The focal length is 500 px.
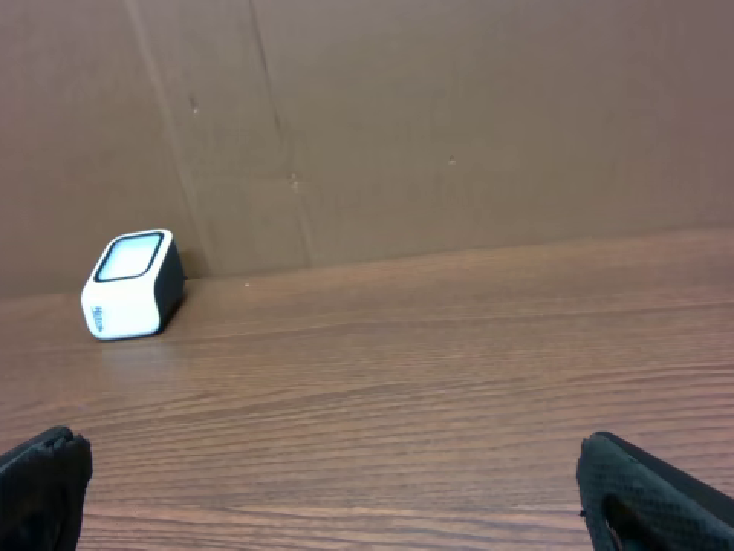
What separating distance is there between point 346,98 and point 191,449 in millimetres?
403

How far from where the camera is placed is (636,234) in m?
0.59

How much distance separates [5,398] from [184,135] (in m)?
0.35

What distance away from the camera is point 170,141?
2.013 feet

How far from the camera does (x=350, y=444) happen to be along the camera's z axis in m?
0.36

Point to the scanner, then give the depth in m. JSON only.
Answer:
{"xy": [133, 283], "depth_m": 0.542}

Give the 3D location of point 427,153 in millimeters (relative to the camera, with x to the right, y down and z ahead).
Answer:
(70, -142, 584)

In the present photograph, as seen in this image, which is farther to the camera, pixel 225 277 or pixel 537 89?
pixel 225 277

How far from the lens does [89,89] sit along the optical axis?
1.959 ft

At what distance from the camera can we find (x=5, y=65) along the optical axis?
59.9cm

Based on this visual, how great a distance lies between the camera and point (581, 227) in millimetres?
601

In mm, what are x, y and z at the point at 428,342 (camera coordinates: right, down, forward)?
(56, 61, 460)

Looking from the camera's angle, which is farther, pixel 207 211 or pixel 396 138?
pixel 207 211

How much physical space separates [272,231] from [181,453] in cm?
34.0

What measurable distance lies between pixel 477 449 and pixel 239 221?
1.445ft

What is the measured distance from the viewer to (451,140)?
1.885 ft

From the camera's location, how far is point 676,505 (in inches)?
2.78

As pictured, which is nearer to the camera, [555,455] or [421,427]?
[555,455]
